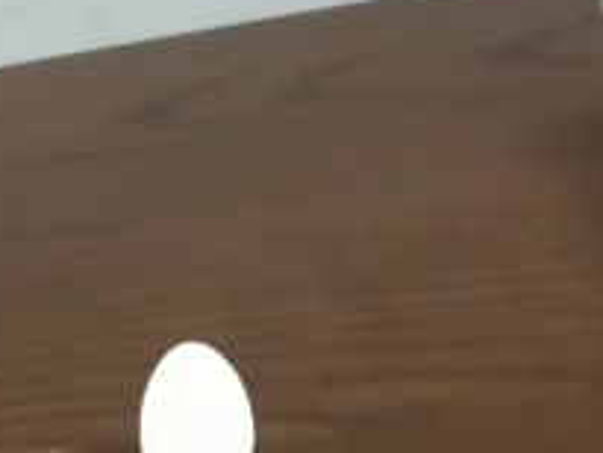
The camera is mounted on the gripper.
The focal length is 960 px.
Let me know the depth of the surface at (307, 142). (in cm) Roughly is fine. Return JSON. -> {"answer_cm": 47}
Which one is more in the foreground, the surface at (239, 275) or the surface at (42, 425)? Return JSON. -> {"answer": "surface at (42, 425)"}
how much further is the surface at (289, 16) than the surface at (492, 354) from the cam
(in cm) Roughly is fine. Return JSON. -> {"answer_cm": 26}
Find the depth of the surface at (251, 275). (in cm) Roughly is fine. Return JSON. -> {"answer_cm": 39}
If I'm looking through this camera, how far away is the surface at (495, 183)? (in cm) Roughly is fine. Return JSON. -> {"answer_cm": 42}
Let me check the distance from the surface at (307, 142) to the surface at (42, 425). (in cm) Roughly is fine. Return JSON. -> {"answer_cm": 20}
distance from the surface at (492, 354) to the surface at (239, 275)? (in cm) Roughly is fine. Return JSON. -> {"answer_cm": 11}
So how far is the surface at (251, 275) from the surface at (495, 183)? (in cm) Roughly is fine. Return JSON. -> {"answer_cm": 12}
